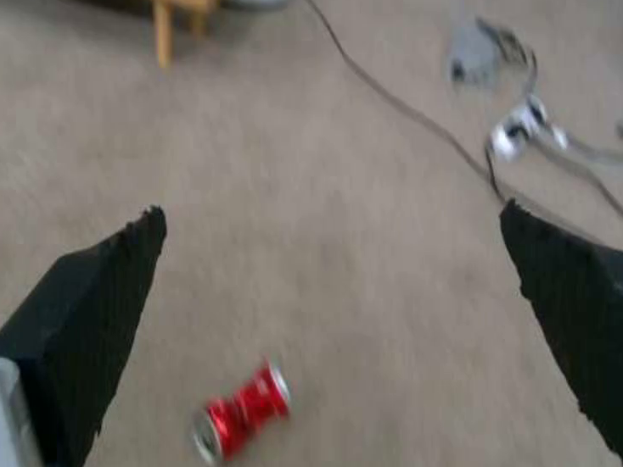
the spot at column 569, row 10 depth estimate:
1.725 metres.
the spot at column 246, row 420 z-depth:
0.515 metres.
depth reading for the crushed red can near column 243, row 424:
0.514 metres.
